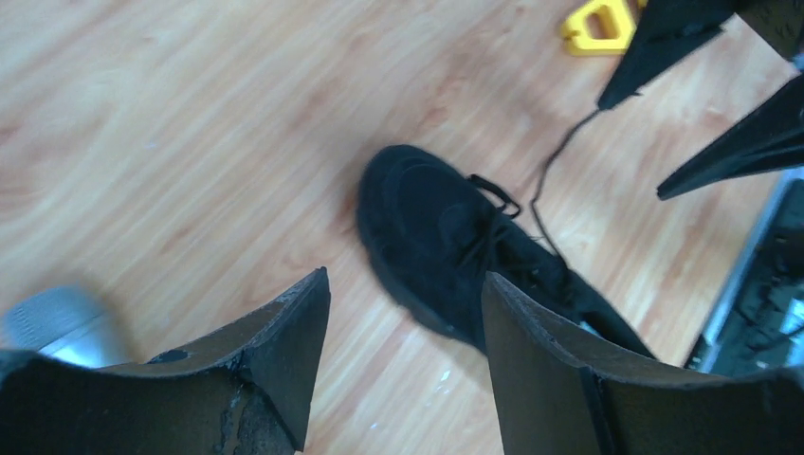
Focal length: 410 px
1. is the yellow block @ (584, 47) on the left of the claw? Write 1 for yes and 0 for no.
0
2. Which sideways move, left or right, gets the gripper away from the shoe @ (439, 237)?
Left
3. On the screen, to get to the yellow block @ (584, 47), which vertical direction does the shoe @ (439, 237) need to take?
Up
